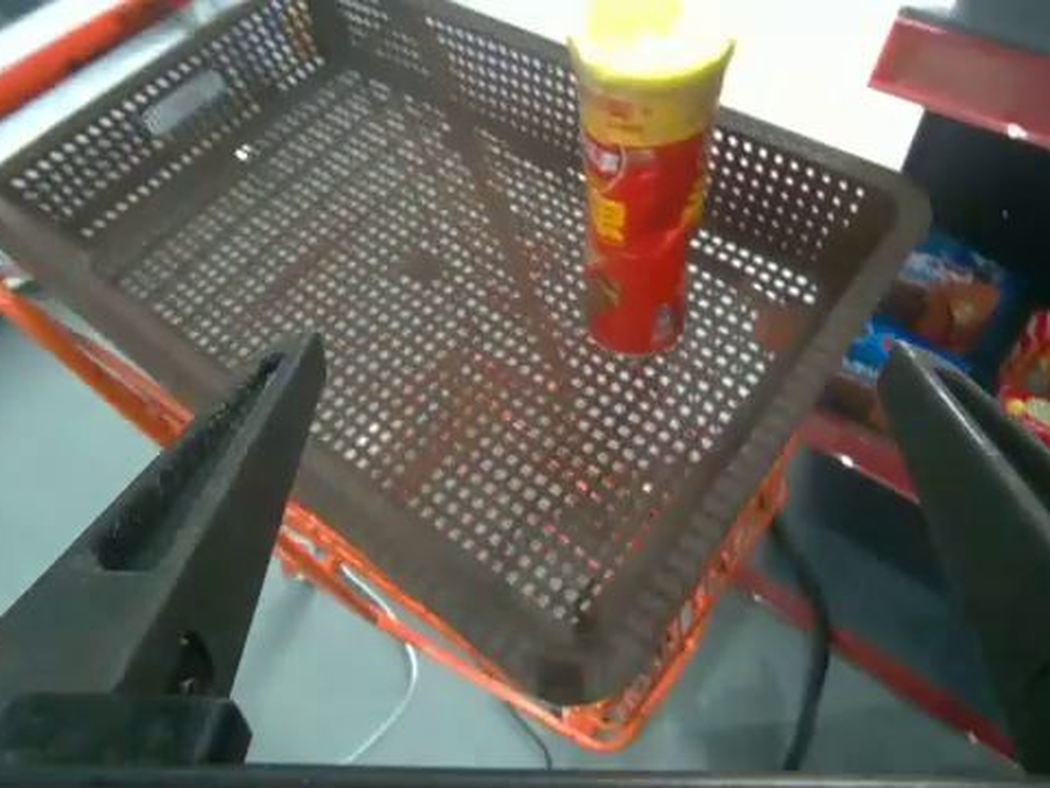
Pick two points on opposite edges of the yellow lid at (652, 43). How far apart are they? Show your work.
Actual size ≈ 6.7 cm
Edge pixels: (569, 43), (731, 43)
Size in the image = 731 - 569 = 162 px
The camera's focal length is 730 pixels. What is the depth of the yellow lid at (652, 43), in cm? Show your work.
Distance from the camera = focal length × actual size / size in the image = 730 × 6.7 / 162 = 30.2 cm
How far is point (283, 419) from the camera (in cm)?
11.1
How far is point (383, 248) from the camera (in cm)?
53.3
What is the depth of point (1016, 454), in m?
0.099
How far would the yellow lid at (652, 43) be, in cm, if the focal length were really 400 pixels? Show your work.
Distance from the camera = focal length × actual size / size in the image = 400 × 6.7 / 162 = 16.5 cm
